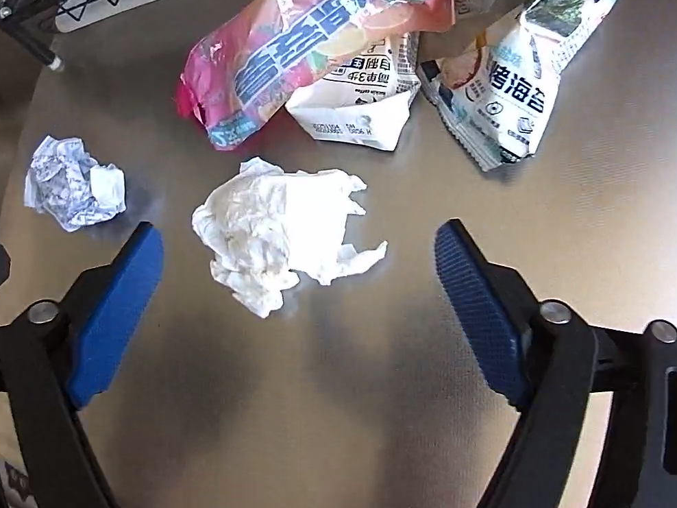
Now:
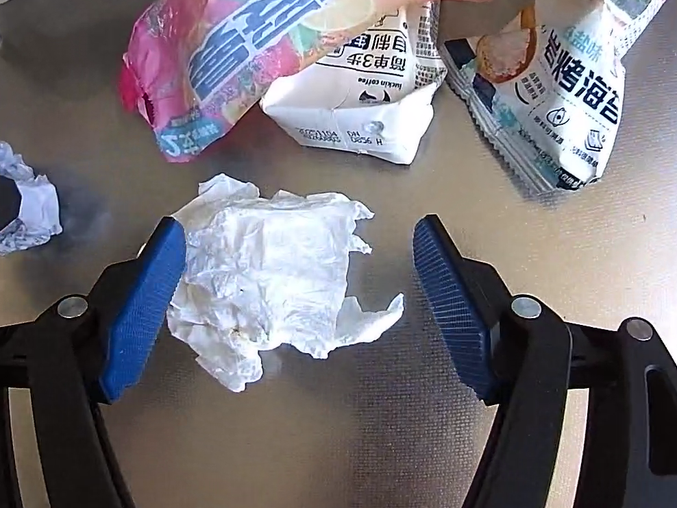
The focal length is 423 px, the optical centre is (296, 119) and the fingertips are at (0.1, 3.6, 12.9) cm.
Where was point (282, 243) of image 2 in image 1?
[298, 205]
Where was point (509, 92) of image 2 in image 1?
[461, 95]
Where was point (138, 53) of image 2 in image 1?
[193, 72]
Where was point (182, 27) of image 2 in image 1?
[229, 54]
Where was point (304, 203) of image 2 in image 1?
[314, 177]
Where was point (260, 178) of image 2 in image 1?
[283, 160]
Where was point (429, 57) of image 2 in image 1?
[406, 73]
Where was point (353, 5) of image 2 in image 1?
[351, 37]
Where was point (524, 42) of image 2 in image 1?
[473, 59]
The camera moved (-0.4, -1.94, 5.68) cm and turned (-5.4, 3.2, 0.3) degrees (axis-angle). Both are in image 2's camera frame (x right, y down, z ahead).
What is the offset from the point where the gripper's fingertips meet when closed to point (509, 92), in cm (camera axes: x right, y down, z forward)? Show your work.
In image 1: (461, 95)
Lens distortion: too large to triangulate
Depth by eye ≈ 12.0 cm
Right of the camera ≈ 6.7 cm
Down from the camera ≈ -0.8 cm
From the fingertips = (right, down, depth) - fingertips = (6.7, -0.8, 12.0) - (0.1, 3.6, 12.9) = (6.6, -4.4, -0.9) cm
Would the fingertips close on that exact spot? no
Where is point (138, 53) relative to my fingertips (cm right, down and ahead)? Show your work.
In image 1: (193, 72)
Lens distortion: too large to triangulate
Depth by eye ≈ 16.7 cm
Right of the camera ≈ -6.6 cm
Down from the camera ≈ -2.8 cm
From the fingertips = (right, down, depth) - fingertips = (-6.6, -2.8, 16.7) - (0.1, 3.6, 12.9) = (-6.7, -6.4, 3.8) cm
Would the fingertips close on that exact spot? no
